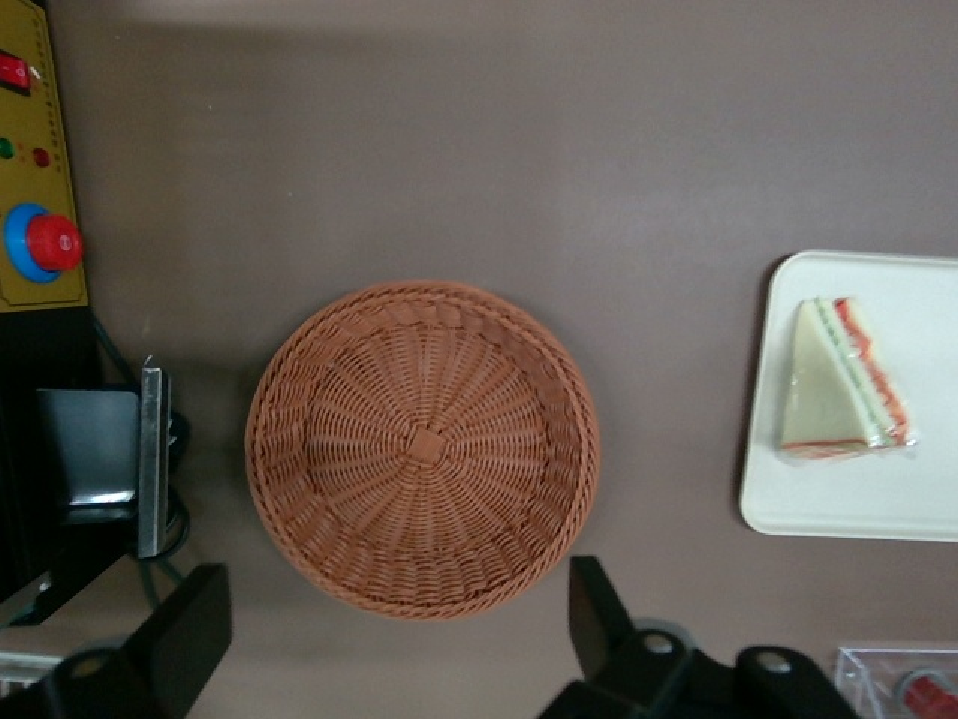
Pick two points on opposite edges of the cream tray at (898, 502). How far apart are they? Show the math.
Actual size ~ 26.9 cm
Edges: (847, 536), (859, 253)
Size in pixels = sqrt((859 - 847)**2 + (536 - 253)**2) = 283 px
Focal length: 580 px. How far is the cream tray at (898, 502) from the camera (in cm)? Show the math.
Depth = focal length * actual size / size in pixels = 580 * 26.9 / 283 = 55.1 cm
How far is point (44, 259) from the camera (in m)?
0.438
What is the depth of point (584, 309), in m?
0.518
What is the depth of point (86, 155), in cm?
48.4
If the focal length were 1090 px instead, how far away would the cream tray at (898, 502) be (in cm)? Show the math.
Depth = focal length * actual size / size in pixels = 1090 * 26.9 / 283 = 103.6 cm
